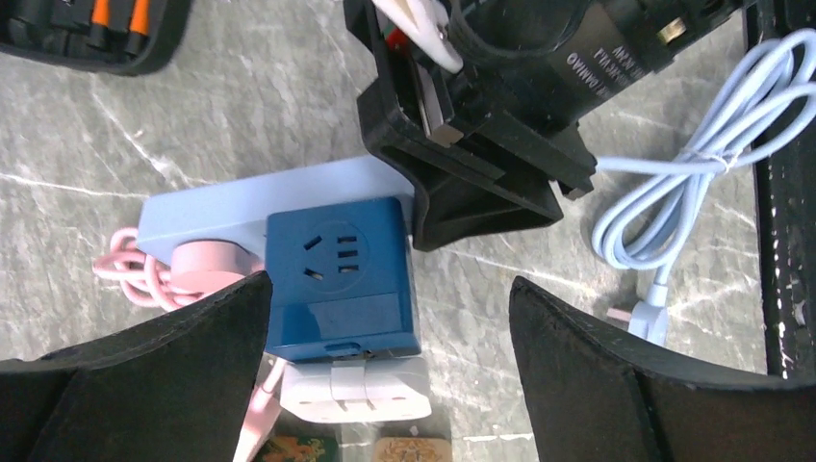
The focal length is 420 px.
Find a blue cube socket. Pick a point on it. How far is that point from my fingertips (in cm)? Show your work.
Where the fingertips would meet: pixel (389, 282), depth ~ 14.9 cm
Blue cube socket: pixel (338, 262), depth ~ 16.9 cm
Forward = object depth - fingertip depth = 16.9 - 14.9 = 2.0 cm
Right of the fingertips ~ -2.2 cm
Down from the fingertips ~ -0.6 cm
Straight-line distance = sqrt(forward**2 + right**2 + down**2) = sqrt(2.0**2 + (-2.2)**2 + (-0.6)**2) = 3.0 cm
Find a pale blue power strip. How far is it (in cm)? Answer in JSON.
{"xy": [219, 212], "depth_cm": 19.9}
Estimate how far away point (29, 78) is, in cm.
32.9
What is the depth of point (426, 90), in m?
0.114
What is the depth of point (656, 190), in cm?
27.0
